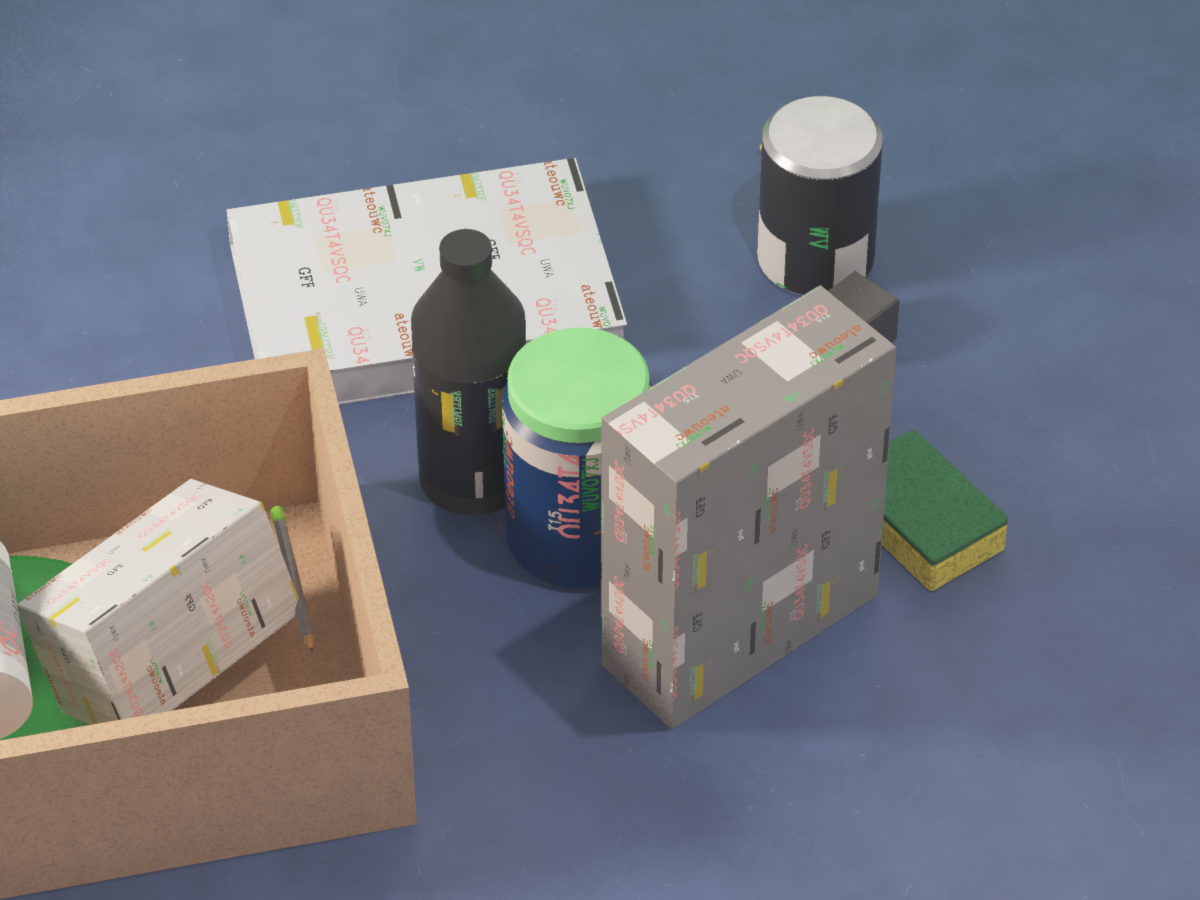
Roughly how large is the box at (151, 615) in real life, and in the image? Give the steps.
Real size: about 15.2 cm
Opposite edges: (51, 688), (271, 529)
Apparent size = sqrt((271 - 51)^2 + (688 - 529)^2) = 271 px
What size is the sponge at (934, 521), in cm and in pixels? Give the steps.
Real size: about 7.5 cm
Opposite edges: (887, 477), (979, 563)
Apparent size = sqrt((979 - 887)^2 + (563 - 477)^2) = 126 px
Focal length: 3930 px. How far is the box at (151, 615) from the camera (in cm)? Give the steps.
Distance from the camera = focal length * real size / apparent size = 3930 * 15.2 / 271 = 220.4 cm
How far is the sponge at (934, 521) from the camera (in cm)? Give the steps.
Distance from the camera = focal length * real size / apparent size = 3930 * 7.5 / 126 = 233.9 cm
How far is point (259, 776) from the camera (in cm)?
212.9
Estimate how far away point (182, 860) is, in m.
2.167
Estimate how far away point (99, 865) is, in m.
2.154
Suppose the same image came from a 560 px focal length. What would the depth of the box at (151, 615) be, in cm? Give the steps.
Distance from the camera = focal length * real size / apparent size = 560 * 15.2 / 271 = 31.4 cm
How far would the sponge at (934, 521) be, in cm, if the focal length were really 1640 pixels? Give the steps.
Distance from the camera = focal length * real size / apparent size = 1640 * 7.5 / 126 = 97.6 cm
